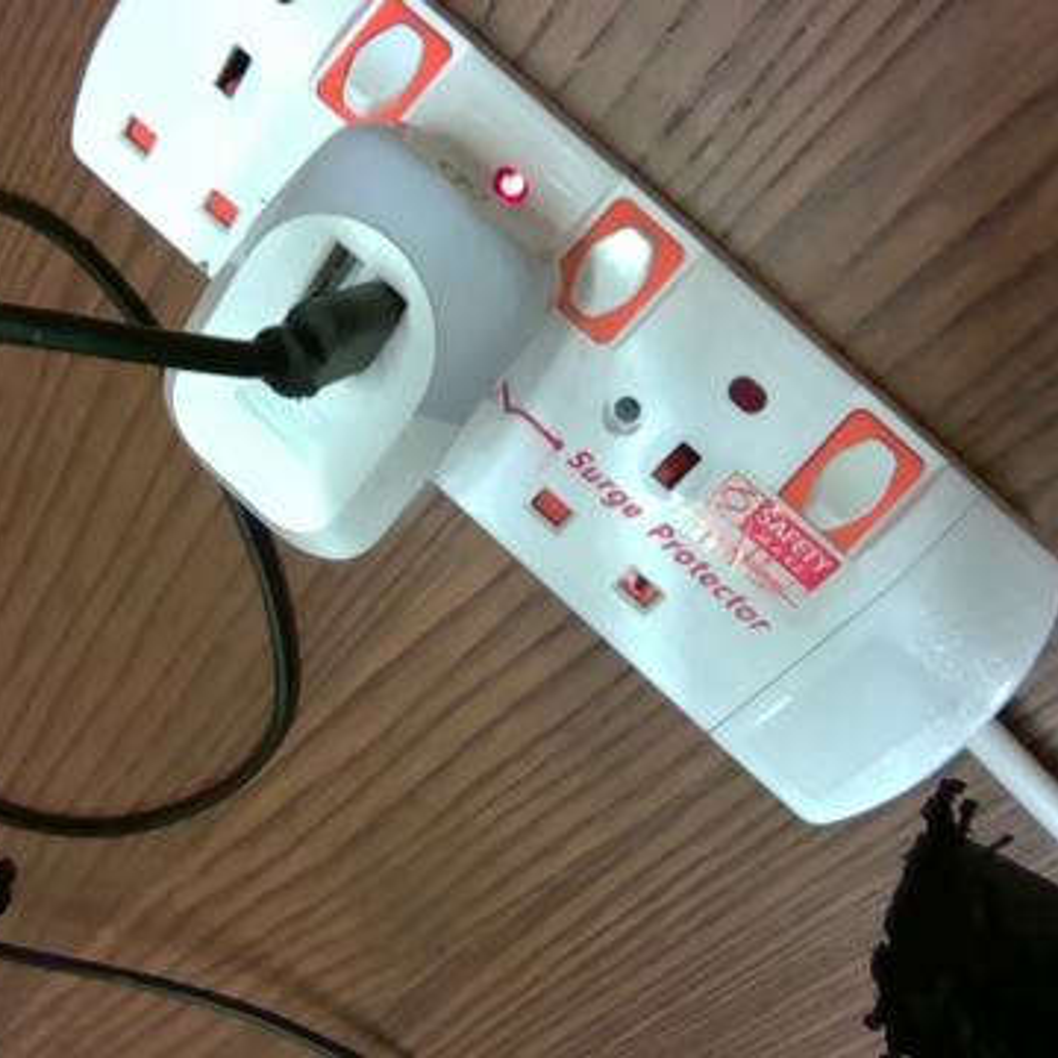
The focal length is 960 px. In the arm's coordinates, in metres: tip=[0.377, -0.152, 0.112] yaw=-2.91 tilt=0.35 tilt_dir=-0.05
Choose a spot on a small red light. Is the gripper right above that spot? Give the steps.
Small red light: pixel (512, 180)
Spot straight below the gripper: (607, 557)
Error right in the picture ≈ -0.021 m
Error up in the picture ≈ 0.065 m
Picture right, in the arm's axes = (cos(yaw), sin(yaw)) = (cos(-2.91), sin(-2.91)) = (-0.973, -0.230)
Picture up, in the arm's axes = (-sin(yaw), cos(yaw)) = (0.230, -0.973)
Move = error right × picture right + error up × picture up = -0.021 × (-0.973, -0.230) + 0.065 × (0.230, -0.973) = (0.035, -0.058) m
Goal = tip + move = (0.377, -0.152) + (0.035, -0.058) = (0.412, -0.210) m
Distance to move = √(0.035² + (-0.058)²) = 0.068 m
Lined up (within 0.02 m)? 0.068 ≥ 0.02, so no
